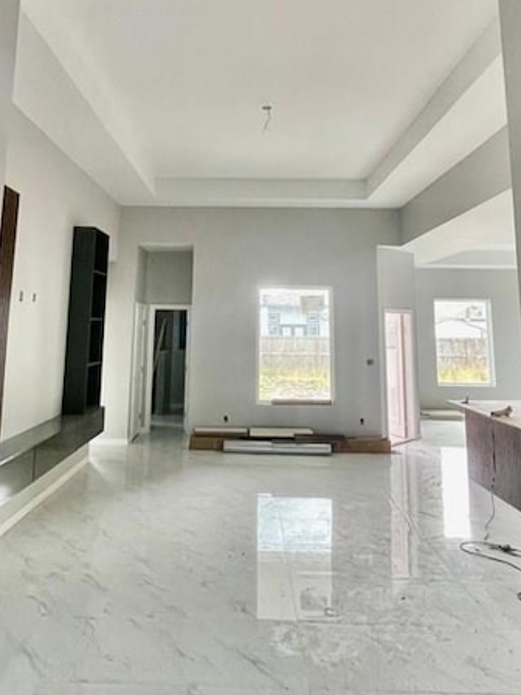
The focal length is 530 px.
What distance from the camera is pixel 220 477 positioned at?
6376 millimetres

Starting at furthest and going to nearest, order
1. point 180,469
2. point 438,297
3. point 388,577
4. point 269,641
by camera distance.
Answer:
point 438,297 > point 180,469 > point 388,577 > point 269,641

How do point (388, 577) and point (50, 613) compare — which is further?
point (388, 577)

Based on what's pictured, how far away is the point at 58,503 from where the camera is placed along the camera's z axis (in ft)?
17.3

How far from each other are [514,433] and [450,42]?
3522 mm

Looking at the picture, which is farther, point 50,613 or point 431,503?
point 431,503

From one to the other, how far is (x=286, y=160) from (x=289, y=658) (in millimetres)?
4947

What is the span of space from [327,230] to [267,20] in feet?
15.4

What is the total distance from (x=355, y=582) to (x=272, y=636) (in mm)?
896

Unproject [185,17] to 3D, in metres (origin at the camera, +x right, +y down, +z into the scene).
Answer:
(-0.50, -2.18, 3.10)

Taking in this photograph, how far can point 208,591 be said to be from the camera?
11.9 feet

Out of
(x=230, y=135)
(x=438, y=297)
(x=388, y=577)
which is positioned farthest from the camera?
(x=438, y=297)

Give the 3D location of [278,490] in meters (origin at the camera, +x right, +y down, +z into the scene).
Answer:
(0.17, 1.39, 5.93)

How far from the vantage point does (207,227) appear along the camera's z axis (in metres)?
7.73

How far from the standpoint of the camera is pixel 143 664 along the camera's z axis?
287cm

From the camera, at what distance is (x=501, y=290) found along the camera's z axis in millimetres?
10890

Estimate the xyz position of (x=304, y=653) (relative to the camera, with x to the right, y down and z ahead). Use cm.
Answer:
(21, 147, 302)

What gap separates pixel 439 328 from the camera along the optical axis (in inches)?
435

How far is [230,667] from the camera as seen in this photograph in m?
2.88

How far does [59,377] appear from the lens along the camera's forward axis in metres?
5.78

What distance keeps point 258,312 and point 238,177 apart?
6.54ft

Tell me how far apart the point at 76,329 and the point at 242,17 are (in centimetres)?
384
